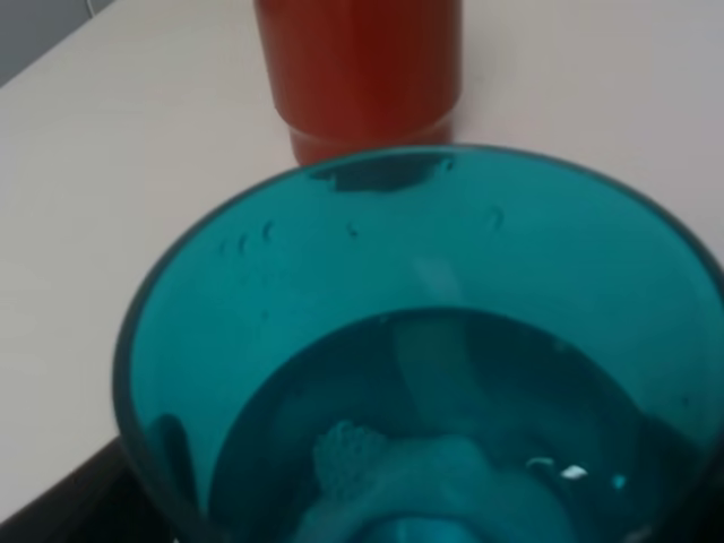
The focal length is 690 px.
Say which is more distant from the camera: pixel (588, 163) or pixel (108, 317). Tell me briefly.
Depth comparison of pixel (588, 163) and pixel (108, 317): the farther is pixel (588, 163).
